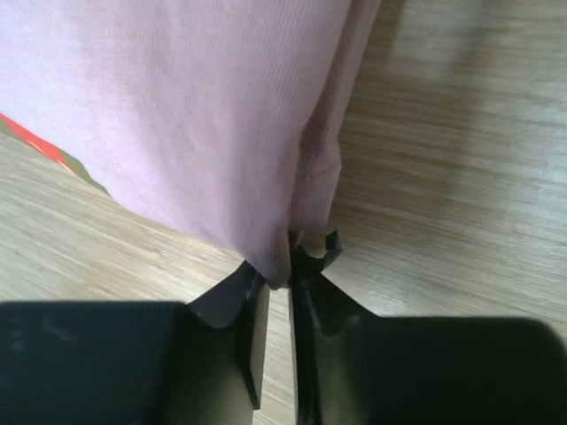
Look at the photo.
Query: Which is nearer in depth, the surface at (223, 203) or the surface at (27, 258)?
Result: surface at (223, 203)
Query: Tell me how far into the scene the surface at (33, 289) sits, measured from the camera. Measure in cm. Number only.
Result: 33.1
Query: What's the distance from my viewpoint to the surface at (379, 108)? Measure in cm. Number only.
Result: 10.8
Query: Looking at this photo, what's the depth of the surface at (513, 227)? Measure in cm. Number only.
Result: 10.5
